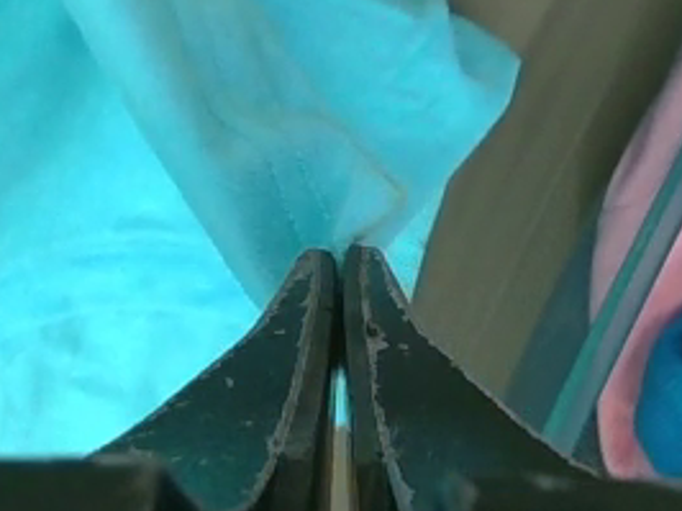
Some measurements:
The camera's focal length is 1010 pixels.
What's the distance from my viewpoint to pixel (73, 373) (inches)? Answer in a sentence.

In this image, the depth of pixel (73, 373) is roughly 11.2 in.

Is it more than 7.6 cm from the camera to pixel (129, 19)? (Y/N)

Y

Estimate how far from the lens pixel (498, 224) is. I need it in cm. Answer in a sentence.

Pixel (498, 224) has a depth from the camera of 31.7 cm.

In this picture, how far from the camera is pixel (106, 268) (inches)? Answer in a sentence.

From the lens, pixel (106, 268) is about 11.0 in away.

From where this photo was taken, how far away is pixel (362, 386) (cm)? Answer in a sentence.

The distance between the lens and pixel (362, 386) is 9.7 cm.

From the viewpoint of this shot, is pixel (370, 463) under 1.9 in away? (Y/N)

N

